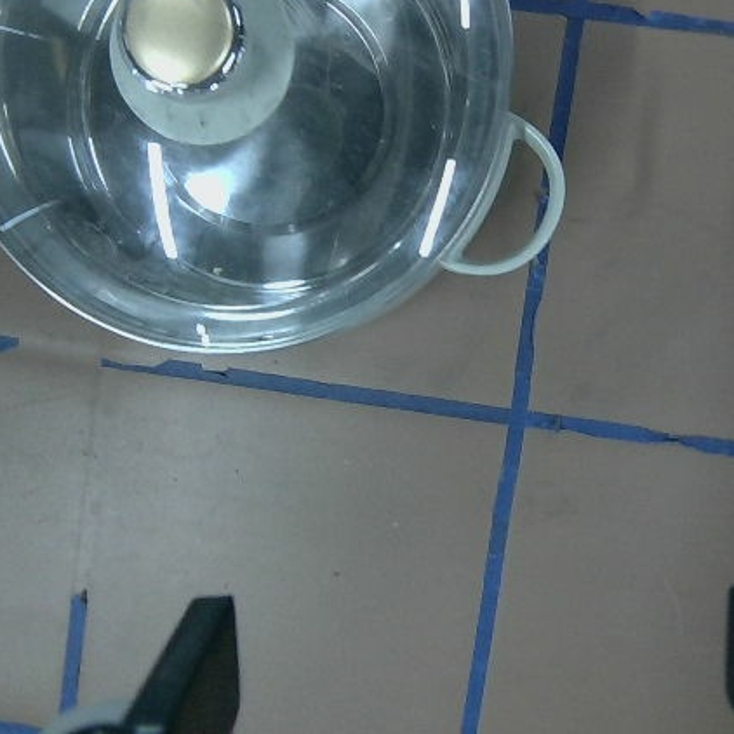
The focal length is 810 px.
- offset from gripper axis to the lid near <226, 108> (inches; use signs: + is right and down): [-3, -5]
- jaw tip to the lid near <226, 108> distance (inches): 8
